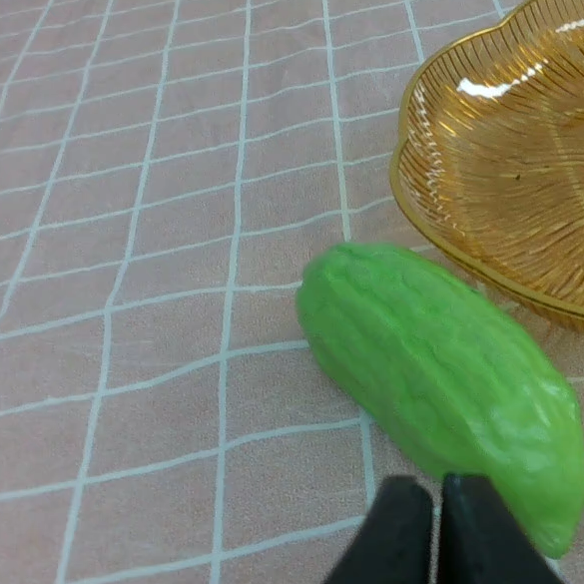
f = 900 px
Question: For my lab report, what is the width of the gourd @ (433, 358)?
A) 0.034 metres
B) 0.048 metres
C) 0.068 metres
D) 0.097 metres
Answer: B

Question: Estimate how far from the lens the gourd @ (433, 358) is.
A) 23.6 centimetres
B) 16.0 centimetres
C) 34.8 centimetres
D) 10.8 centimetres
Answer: A

